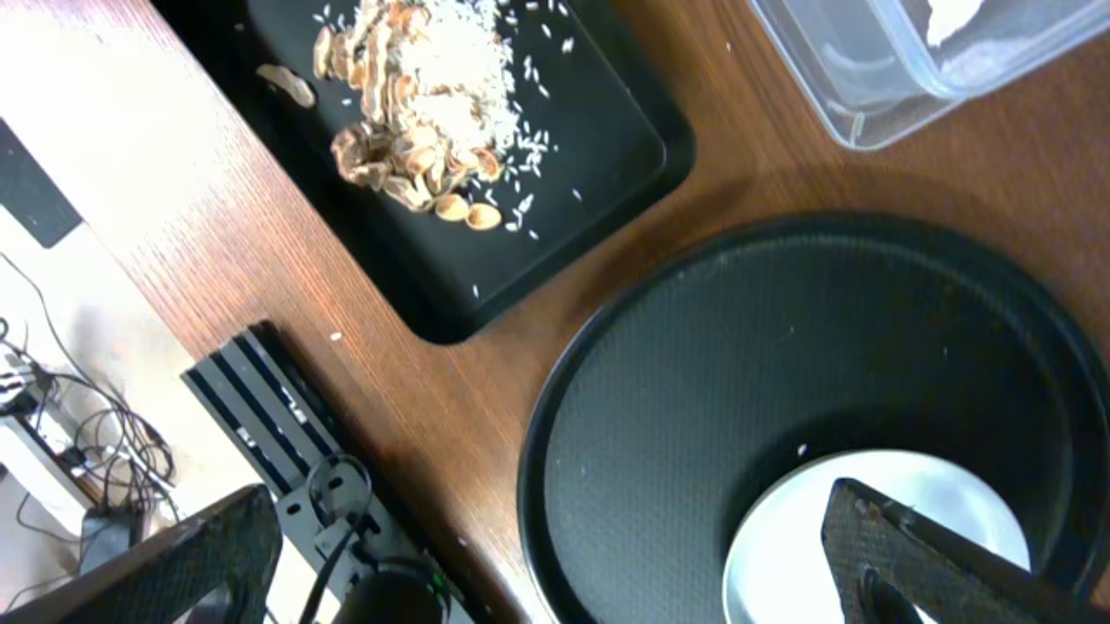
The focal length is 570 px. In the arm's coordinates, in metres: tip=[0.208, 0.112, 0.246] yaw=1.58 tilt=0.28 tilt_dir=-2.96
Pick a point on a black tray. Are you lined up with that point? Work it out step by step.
Black tray: at (611, 118)
Spot straight below the gripper: (576, 294)
Gap right in the picture ≈ 0.019 m
Gap up in the picture ≈ 0.102 m
Picture right, in the arm's axes = (cos(yaw), sin(yaw)) = (cos(1.58), sin(1.58)) = (-0.009, 1.000)
Picture up, in the arm's axes = (-sin(yaw), cos(yaw)) = (-1.000, -0.009)
Move = gap right × picture right + gap up × picture up = 0.019 × (-0.009, 1.000) + 0.102 × (-1.000, -0.009) = (-0.102, 0.018) m
Target = tip + move = (0.208, 0.112) + (-0.102, 0.018) = (0.106, 0.130) m
Length of the move = √((-0.102)² + 0.018²) = 0.104 m
Lined up (within 0.02 m)? 0.104 ≥ 0.02, so no
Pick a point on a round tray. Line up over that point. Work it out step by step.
Round tray: at (842, 331)
Spot straight below the gripper: (576, 294)
Gap right in the picture ≈ 0.161 m
Gap up in the picture ≈ -0.019 m
Picture right, in the arm's axes = (cos(yaw), sin(yaw)) = (cos(1.58), sin(1.58)) = (-0.009, 1.000)
Picture up, in the arm's axes = (-sin(yaw), cos(yaw)) = (-1.000, -0.009)
Move = gap right × picture right + gap up × picture up = 0.161 × (-0.009, 1.000) + (-0.019) × (-1.000, -0.009) = (0.018, 0.161) m
Target = tip + move = (0.208, 0.112) + (0.018, 0.161) = (0.226, 0.273) m
Length of the move = √(0.018² + 0.161²) = 0.162 m
Lined up to begin with (within 0.02 m)? 0.162 ≥ 0.02, so no
